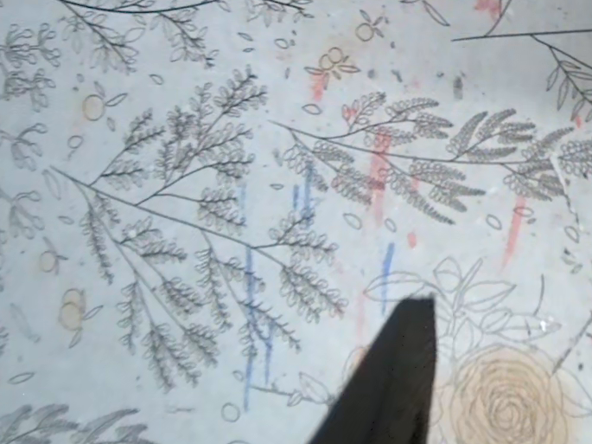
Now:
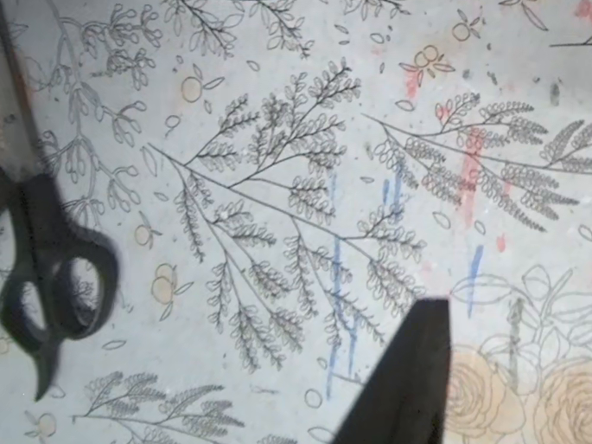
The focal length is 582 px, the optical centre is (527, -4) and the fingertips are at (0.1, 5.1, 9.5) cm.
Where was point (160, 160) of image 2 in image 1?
[63, 183]
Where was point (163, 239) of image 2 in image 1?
[70, 264]
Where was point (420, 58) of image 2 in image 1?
[325, 61]
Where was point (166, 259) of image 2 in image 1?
[73, 284]
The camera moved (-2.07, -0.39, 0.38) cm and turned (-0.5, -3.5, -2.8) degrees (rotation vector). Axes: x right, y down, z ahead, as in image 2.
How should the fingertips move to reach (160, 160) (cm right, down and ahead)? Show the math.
Same point in image 1: (63, 183)
Lens distortion: small
With the camera's turn undone = (63, 183) rotated by (0.5, 3.5, 2.8) degrees = (112, 148)
Disparity in x = 112 − 160 = -48 px
Pixels from centre = 112 − 527 = -415 px
Depth = (focal length × move right − pixels from centre × move ahead) ÷ disparity = (582 × (-2.07) − (-415) × 0.38) ÷ (-48) = (-1204.74 − (-157.7)) ÷ (-48) = -1047.04 ÷ (-48) = 21.8 cm
Right of the camera ≈ -13.8 cm
Down from the camera ≈ 5.7 cm
Offset = (right, down, depth) − fingertips = (-13.8, 5.7, 21.8) − (0.1, 5.1, 9.5) = (-13.9, 0.6, 12.3) cm
Is that point where the fingertips would close? no
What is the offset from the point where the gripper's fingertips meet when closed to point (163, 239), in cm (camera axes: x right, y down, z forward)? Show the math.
Same point in image 1: (70, 264)
Lens distortion: small
With the camera's turn undone = (70, 264) rotated by (0.5, 3.5, 2.8) degrees = (115, 225)
Disparity in x = 115 − 163 = -48 px
Pixels from centre = 115 − 527 = -412 px
Depth = (focal length × move right − pixels from centre × move ahead) ÷ disparity = (582 × (-2.07) − (-412) × 0.38) ÷ (-48) = (-1204.74 − (-156.56)) ÷ (-48) = -1048.18 ÷ (-48) = 21.8 cm
Right of the camera ≈ -13.7 cm
Down from the camera ≈ 8.4 cm
Offset = (right, down, depth) − fingertips = (-13.7, 8.4, 21.8) − (0.1, 5.1, 9.5) = (-13.8, 3.3, 12.3) cm
Is that point where the fingertips would close? no
